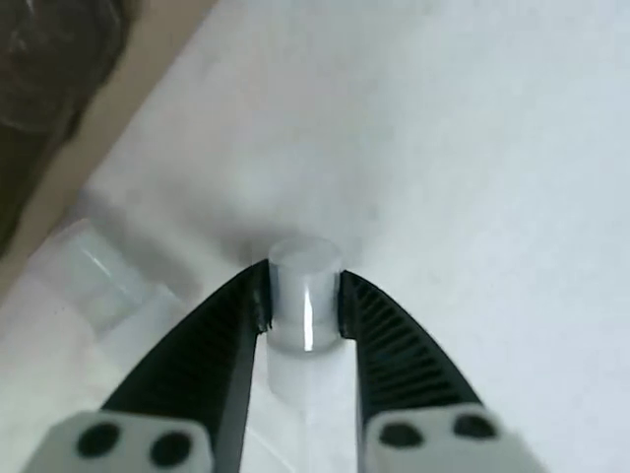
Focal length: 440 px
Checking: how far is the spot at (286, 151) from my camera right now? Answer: From where the picture was taken, the spot at (286, 151) is about 12.3 centimeters away.
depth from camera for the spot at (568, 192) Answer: Looking through the camera, the spot at (568, 192) is about 13.4 centimeters away.
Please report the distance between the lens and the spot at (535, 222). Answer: The range from the camera to the spot at (535, 222) is 13.6 centimeters.
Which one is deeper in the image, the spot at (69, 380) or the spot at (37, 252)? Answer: Comparing the spot at (69, 380) and the spot at (37, 252), the more distant object is the spot at (69, 380).
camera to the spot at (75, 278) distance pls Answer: The spot at (75, 278) has a depth from the camera of 12.9 centimeters.
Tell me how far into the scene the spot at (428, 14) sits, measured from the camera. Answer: The scene depth at the spot at (428, 14) is 11.3 centimeters.
